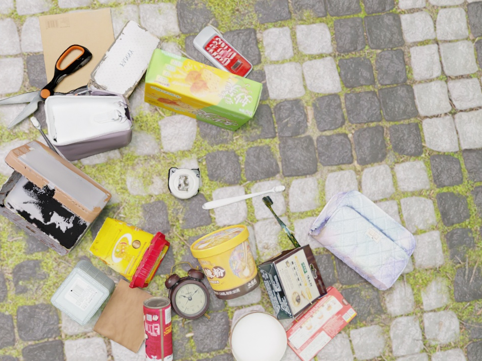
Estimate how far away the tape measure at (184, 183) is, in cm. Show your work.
Opposite edges: (168, 183), (200, 183)
Actual span across the line of sight ≈ 6.7 cm
Span in pixels = 200 - 168 = 32 px
Focal length ≈ 460 px
Depth = focal length * actual span / span in pixels = 460 * 6.7 / 32 = 96.3 cm
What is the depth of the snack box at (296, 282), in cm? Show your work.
Opposite edges: (282, 251), (304, 309)
Actual span across the line of sight ≈ 12.5 cm
Span in pixels = sqrt((304 - 282)^2 + (309 - 251)^2) = 62 px
Depth = focal length * actual span / span in pixels = 460 * 12.5 / 62 = 92.7 cm
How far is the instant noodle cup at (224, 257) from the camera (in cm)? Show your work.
Opposite edges: (215, 230), (242, 295)
Actual span across the line of sight ≈ 13.8 cm
Span in pixels = sqrt((242 - 215)^2 + (295 - 230)^2) = 70 px
Depth = focal length * actual span / span in pixels = 460 * 13.8 / 70 = 90.7 cm
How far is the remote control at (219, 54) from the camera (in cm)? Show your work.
Opposite edges: (199, 32), (245, 77)
Actual span across the line of sight ≈ 13.8 cm
Span in pixels = sqrt((245 - 199)^2 + (77 - 32)^2) = 64 px
Depth = focal length * actual span / span in pixels = 460 * 13.8 / 64 = 99.2 cm
